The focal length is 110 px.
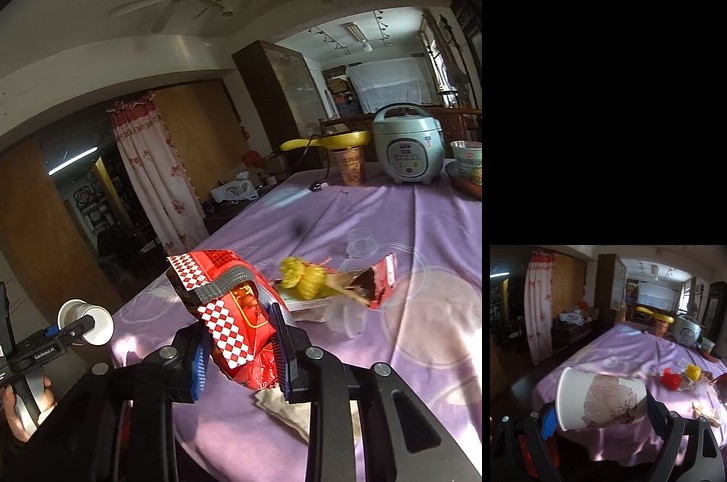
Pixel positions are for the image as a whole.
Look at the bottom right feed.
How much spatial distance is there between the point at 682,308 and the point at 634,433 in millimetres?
4354

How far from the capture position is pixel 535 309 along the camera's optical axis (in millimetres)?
1241

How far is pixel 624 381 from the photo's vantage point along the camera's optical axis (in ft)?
0.361

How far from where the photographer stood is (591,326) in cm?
220.7

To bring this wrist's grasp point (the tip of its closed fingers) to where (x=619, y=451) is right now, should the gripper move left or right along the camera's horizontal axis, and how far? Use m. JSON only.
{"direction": "right", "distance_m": 0.027}

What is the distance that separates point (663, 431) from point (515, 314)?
3.914 meters

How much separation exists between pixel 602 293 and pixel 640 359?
2.339 m

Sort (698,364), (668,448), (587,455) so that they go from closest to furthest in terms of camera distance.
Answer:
(668,448), (587,455), (698,364)

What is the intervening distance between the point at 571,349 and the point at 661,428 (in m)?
2.063

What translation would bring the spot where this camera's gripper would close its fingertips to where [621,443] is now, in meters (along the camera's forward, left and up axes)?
(0.034, -0.029, -0.111)

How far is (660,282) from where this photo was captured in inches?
139.57

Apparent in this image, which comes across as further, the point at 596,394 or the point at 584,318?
the point at 584,318

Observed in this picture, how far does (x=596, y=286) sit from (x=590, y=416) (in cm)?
269.7

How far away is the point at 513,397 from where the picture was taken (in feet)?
3.186

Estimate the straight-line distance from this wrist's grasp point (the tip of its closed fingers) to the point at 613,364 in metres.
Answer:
0.242

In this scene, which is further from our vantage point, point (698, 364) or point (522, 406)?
point (522, 406)

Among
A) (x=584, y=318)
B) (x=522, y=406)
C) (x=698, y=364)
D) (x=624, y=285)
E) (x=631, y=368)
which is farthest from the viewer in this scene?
(x=624, y=285)

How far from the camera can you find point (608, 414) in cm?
8.9

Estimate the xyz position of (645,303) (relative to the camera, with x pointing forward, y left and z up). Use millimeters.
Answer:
(4366, -1673, 2678)

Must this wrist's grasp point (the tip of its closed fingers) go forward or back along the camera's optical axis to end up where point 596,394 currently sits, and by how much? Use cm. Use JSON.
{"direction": "back", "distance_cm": 3.9}

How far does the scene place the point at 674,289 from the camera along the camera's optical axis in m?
3.477

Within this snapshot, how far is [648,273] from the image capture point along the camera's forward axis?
10.390ft

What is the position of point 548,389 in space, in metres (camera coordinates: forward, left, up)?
(0.231, 0.140, -0.061)

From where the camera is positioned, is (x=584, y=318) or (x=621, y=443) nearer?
(x=621, y=443)

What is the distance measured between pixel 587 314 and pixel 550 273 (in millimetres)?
1190

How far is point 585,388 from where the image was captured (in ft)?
0.303

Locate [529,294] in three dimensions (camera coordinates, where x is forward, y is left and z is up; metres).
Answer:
(1.038, 1.074, 0.953)
